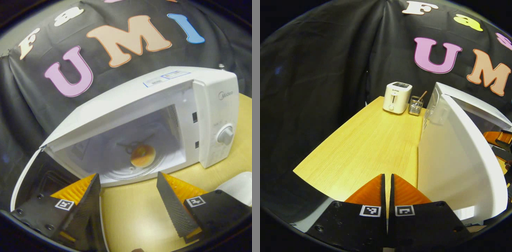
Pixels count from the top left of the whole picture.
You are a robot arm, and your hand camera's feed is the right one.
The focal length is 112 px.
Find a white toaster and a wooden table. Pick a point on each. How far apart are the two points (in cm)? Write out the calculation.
White toaster: pixel (397, 97), depth ≈ 56.0 cm
Wooden table: pixel (371, 147), depth ≈ 38.3 cm
Difference across the image ≈ 28.0 cm
Depth difference = 56.0 - 38.3 = 17.7 cm
Total distance = √(difference across the image² + depth difference²) = √(28.0² + 17.7²) = 33.1 cm
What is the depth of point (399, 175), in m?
0.304
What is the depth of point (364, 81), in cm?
78.0
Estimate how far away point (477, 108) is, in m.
0.265
